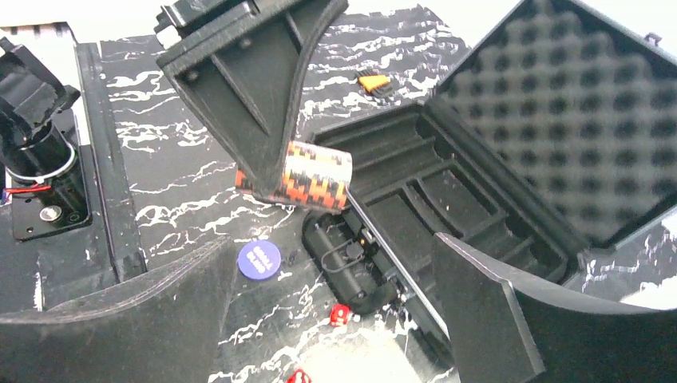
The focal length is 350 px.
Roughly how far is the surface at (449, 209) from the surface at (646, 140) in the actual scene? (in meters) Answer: Around 0.238 meters.
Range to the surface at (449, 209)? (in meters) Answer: Around 0.472 meters.
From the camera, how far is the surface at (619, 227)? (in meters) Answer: Around 0.407 meters.
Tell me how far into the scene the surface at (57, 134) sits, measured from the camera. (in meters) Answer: Around 0.392 meters.
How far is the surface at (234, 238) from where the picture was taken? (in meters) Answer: Around 0.405 meters.
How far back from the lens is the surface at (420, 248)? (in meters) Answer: Around 0.427 meters.
